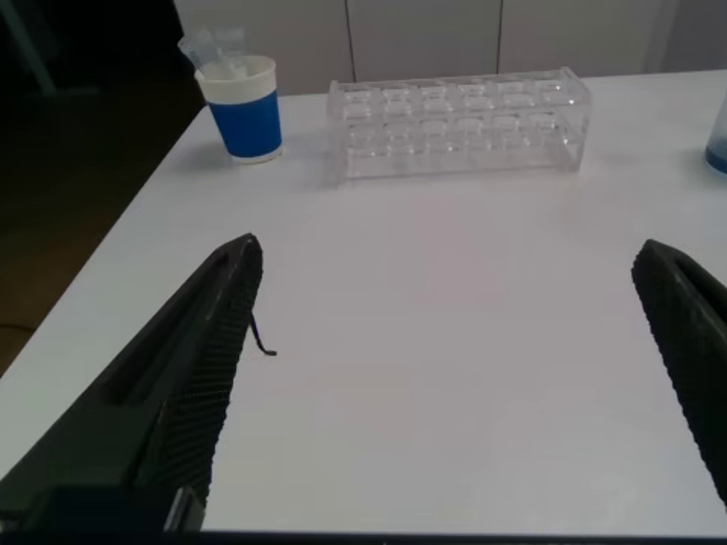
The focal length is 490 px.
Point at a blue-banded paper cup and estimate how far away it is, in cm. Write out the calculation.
Location: (244, 105)
Edge pixels: (236, 74), (263, 160)
Apparent span = sqrt((263 - 236)^2 + (160 - 74)^2) = 90 px
True span: about 9.0 cm
Distance = focal length * true span / apparent span = 490 * 9.0 / 90 = 49.0 cm
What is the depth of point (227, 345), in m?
0.09
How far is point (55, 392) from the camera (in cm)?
30.5
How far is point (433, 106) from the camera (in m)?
0.45
